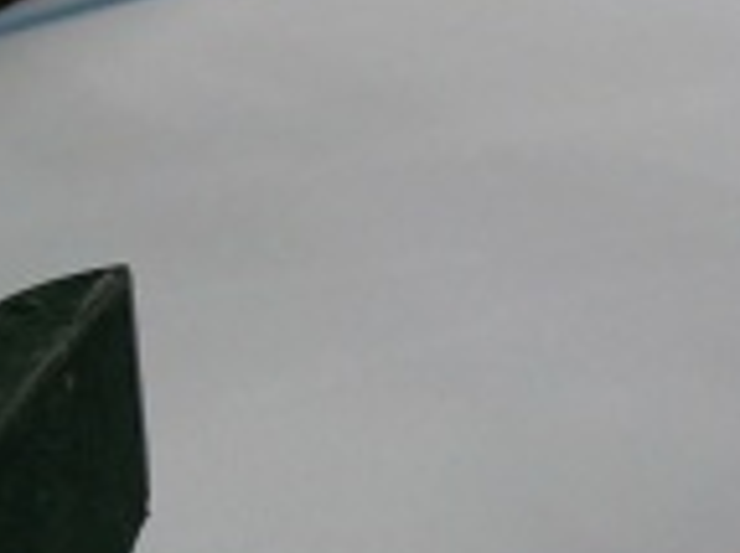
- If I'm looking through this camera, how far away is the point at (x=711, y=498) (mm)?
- It's 233 mm away.
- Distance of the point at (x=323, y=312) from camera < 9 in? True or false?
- false
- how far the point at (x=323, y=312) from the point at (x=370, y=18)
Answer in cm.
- Looks like 15.4 cm.
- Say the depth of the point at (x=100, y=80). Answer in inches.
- The camera is 16.2 in from the point at (x=100, y=80).
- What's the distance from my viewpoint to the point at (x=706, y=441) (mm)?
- Estimated at 244 mm.
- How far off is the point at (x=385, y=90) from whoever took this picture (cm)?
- Depth: 37.3 cm.
